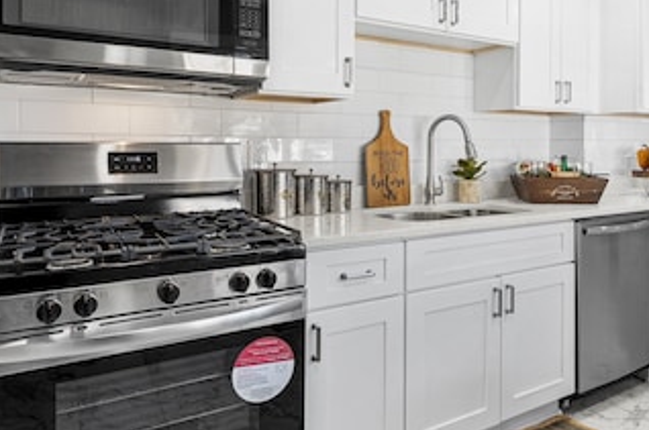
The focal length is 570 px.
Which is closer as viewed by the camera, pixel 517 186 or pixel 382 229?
pixel 382 229

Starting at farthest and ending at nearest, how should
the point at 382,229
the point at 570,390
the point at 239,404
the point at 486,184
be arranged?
the point at 486,184, the point at 570,390, the point at 382,229, the point at 239,404

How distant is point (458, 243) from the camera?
7.15 feet

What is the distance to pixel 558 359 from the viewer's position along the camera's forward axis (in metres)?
2.53

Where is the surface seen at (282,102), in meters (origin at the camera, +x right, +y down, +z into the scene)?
(-0.18, -0.50, 2.49)

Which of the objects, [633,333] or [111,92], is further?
[633,333]

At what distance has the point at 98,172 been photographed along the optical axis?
2.09 metres

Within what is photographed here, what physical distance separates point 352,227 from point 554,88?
1558mm

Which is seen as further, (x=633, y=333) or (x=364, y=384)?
(x=633, y=333)

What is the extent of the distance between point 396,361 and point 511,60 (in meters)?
1.65

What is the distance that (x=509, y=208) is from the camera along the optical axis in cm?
272

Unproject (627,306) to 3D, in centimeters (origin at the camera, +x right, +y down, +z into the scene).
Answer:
(150, 44, 273)

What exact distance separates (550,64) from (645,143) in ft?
3.99

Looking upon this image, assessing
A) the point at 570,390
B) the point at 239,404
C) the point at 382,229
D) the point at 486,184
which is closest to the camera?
the point at 239,404

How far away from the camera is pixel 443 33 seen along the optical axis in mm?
2501

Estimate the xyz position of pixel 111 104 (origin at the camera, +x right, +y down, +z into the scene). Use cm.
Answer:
(-78, -42, 216)

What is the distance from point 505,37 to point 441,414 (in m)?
1.76

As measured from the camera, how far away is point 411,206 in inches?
110

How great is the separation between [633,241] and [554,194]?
1.45 feet

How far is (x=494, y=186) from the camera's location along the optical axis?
316 cm

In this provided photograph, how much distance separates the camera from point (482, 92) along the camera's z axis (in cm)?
297

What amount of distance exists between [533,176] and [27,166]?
228 centimetres

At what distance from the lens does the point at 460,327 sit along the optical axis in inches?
87.6
